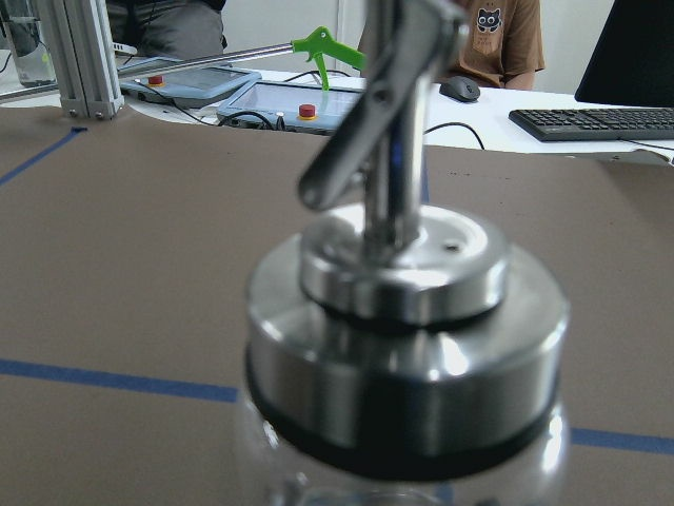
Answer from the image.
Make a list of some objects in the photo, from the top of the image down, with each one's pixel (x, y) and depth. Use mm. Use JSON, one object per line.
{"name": "aluminum profile post", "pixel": [78, 37], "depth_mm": 537}
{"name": "black monitor", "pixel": [632, 61], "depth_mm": 624}
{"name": "black computer mouse", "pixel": [461, 89], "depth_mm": 1111}
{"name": "black keyboard", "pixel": [614, 123], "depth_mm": 967}
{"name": "clear bottle with metal lid", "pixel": [402, 351], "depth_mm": 156}

